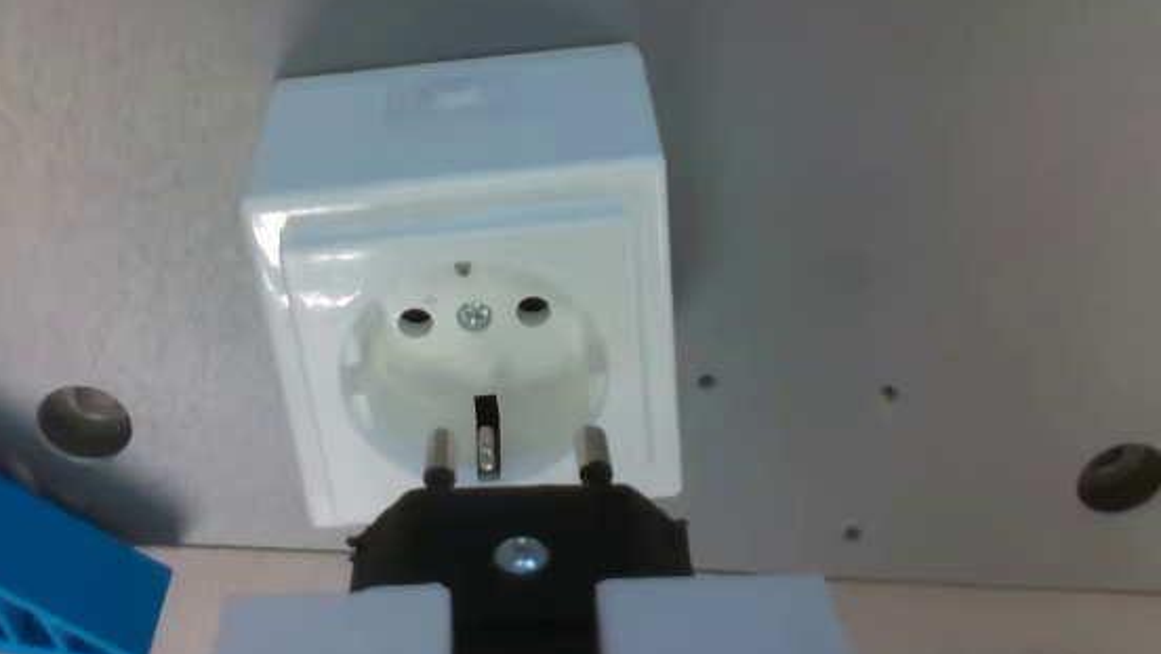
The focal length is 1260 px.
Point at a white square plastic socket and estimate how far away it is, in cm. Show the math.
Position in the image: (457, 217)
Edge pixels: (266, 305), (668, 268)
Size in pixels = √((668 - 266)² + (305 - 268)²) = 404 px
True size ≈ 5.9 cm
Distance = focal length × true size / size in pixels = 1260 × 5.9 / 404 = 18.4 cm
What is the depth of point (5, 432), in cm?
25.7
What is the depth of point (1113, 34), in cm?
21.2
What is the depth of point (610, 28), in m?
0.21
